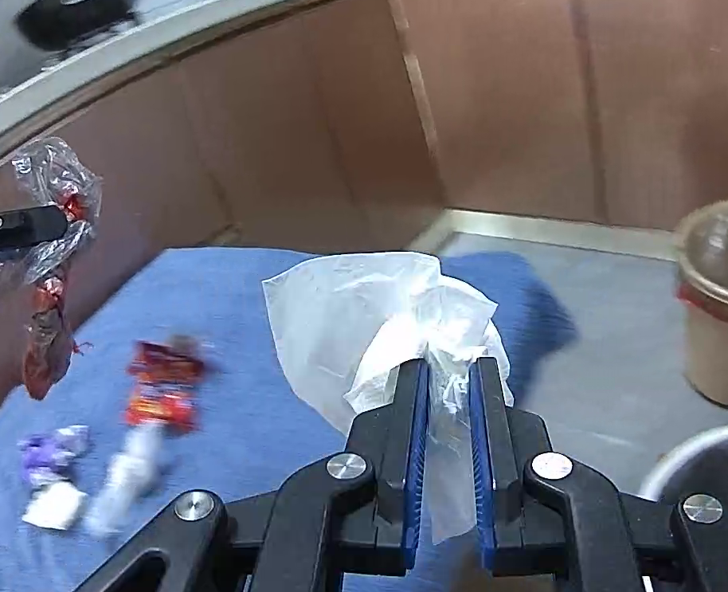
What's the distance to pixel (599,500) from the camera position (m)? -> 0.065 m
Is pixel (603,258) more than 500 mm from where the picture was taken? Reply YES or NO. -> YES
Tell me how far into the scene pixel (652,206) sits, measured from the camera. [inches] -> 36.8 in
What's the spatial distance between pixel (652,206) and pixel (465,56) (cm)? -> 54.6 cm
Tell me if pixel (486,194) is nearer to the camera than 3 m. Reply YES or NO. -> YES
